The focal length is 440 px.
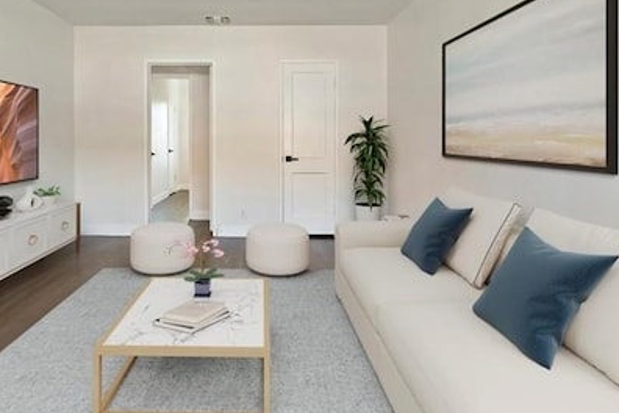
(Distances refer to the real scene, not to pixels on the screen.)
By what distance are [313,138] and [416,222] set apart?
281cm

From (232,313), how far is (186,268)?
1795 millimetres

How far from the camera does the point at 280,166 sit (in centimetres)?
555

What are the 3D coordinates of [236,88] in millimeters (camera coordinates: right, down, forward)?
(-925, -1487, 5328)

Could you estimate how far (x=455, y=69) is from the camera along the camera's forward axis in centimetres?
356

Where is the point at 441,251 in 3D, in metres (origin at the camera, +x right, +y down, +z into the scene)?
(0.73, 0.24, 2.67)

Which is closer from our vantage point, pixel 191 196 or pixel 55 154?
pixel 55 154

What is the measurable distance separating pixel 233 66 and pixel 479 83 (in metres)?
3.10

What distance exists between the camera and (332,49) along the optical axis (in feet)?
17.8

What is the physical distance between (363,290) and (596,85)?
1481 mm

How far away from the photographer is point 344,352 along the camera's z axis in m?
2.54

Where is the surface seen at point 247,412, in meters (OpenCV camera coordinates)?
(-0.28, 0.87, 1.96)

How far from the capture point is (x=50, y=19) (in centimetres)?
440

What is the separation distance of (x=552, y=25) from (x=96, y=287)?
3.54 metres

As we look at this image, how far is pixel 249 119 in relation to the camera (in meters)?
5.41

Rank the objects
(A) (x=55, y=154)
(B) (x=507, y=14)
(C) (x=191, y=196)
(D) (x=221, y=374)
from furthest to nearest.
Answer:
(C) (x=191, y=196), (A) (x=55, y=154), (B) (x=507, y=14), (D) (x=221, y=374)

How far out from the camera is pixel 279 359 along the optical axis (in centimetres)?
243

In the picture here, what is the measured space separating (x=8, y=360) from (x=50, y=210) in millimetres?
1959

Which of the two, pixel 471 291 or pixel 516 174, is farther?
pixel 516 174

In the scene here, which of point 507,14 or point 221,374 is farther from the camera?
point 507,14

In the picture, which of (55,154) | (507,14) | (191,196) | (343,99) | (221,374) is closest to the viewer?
(221,374)

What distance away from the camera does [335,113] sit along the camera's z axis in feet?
18.2

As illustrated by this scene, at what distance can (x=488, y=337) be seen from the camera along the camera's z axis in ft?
5.94
